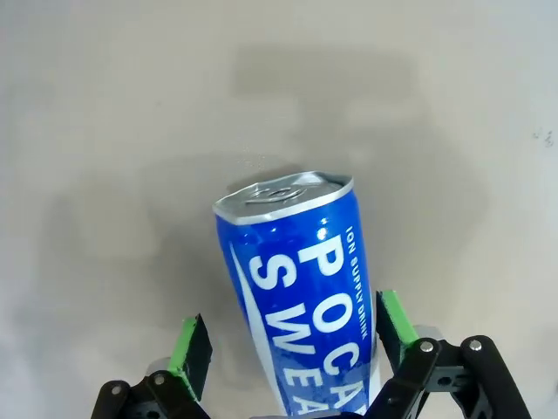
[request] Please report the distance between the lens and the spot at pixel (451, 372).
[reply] 8.8 cm.
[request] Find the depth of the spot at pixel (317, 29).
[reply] 11.7 cm.
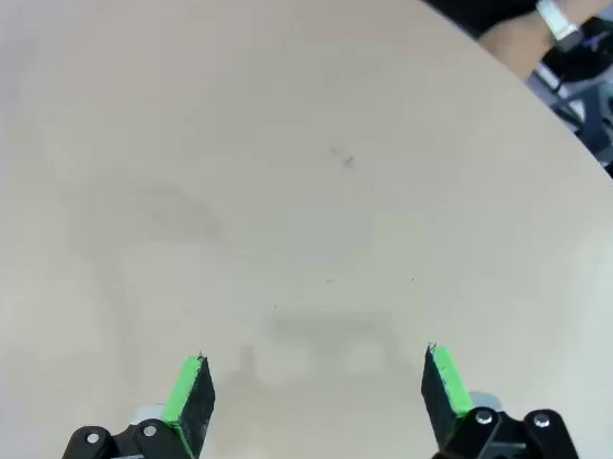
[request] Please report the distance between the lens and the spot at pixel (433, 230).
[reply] 26.7 cm.
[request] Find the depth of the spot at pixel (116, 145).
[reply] 24.9 cm.
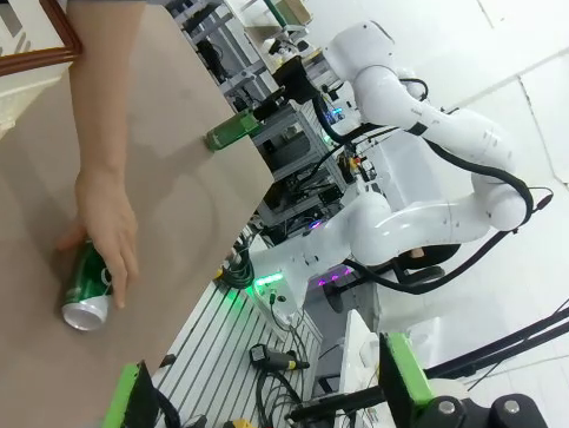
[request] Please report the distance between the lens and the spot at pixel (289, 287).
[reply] 126.7 cm.
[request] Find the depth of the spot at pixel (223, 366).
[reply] 94.3 cm.
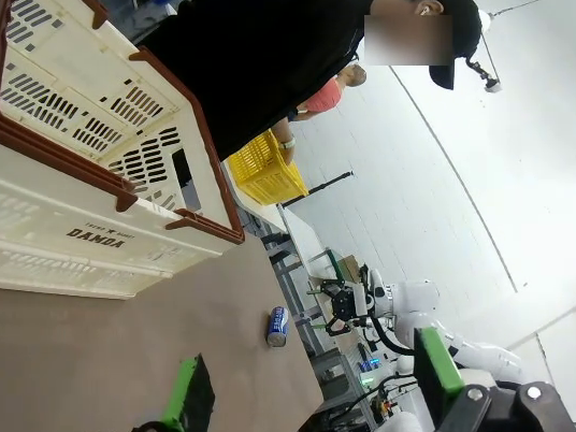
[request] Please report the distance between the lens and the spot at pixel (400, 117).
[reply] 409.0 cm.
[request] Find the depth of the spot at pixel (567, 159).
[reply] 346.7 cm.
